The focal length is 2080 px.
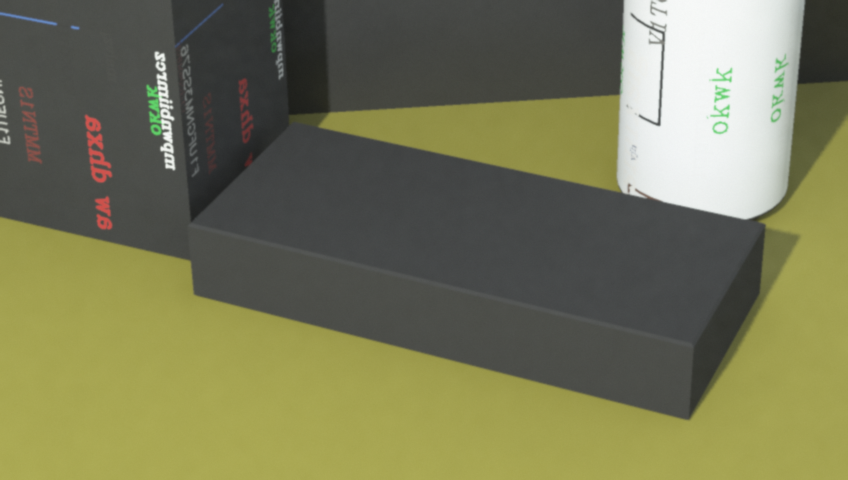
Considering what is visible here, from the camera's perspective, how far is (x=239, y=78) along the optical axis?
630mm

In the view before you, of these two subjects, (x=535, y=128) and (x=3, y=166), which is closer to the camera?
(x=3, y=166)

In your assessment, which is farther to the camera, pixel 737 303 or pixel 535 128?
pixel 535 128

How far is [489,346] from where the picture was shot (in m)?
0.574

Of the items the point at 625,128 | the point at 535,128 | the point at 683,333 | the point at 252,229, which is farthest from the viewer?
the point at 535,128

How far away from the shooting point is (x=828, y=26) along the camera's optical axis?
0.705 metres

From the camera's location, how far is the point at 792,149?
679mm

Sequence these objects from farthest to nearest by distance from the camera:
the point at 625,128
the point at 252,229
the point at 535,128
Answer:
the point at 535,128 → the point at 625,128 → the point at 252,229

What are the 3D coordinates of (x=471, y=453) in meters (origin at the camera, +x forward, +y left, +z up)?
(0.548, -0.013, -0.056)

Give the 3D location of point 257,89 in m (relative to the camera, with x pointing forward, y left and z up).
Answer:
(0.644, 0.051, 0.047)

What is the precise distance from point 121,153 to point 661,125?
0.160 metres

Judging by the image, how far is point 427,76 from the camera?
70.0cm

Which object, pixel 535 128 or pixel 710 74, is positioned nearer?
pixel 710 74

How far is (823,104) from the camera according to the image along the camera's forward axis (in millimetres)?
704

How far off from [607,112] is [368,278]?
0.154 meters

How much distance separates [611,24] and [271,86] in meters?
0.121

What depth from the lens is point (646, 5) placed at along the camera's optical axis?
60.5 cm

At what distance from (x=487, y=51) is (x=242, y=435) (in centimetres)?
19.5

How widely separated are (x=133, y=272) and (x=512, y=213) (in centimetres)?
11.6

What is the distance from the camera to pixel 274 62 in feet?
2.137

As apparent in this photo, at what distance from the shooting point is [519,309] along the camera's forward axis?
0.563 meters

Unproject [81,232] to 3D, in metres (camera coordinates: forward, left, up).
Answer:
(0.639, 0.105, 0.002)

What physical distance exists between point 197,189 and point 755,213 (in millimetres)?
169
